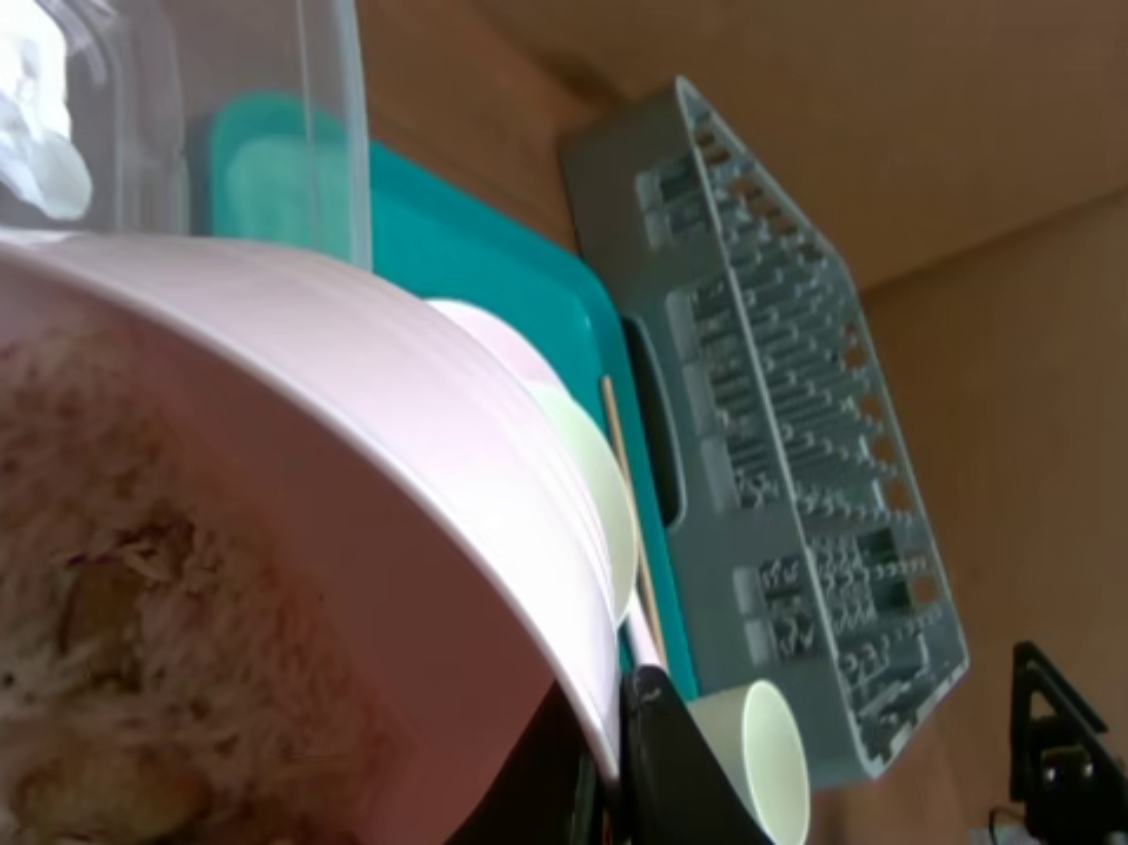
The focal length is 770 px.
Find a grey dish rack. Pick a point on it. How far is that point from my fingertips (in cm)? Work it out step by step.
Where the fingertips would meet: pixel (607, 697), depth ≈ 9.5 cm
Grey dish rack: pixel (818, 613), depth ≈ 44.8 cm
Ahead = object depth − fingertip depth = 44.8 − 9.5 = 35.3 cm
Right of the fingertips ≈ 12.0 cm
Down from the fingertips ≈ 7.6 cm
Total distance = √(ahead² + right² + down²) = √(35.3² + 12.0² + 7.6²) = 38.1 cm
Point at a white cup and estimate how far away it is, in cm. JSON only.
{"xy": [745, 721], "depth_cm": 34.9}
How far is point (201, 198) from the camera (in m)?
0.277
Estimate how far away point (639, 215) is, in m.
0.545
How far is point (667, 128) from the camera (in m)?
0.544
